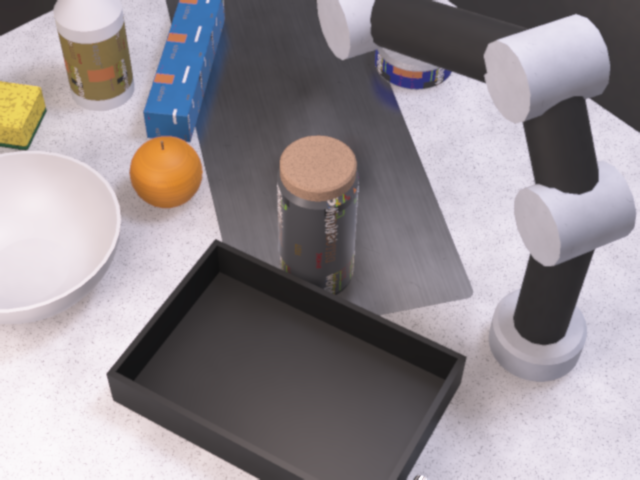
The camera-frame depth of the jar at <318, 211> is 886 millimetres.
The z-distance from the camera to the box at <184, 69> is 1120 millimetres.
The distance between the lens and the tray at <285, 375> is 937 millimetres.
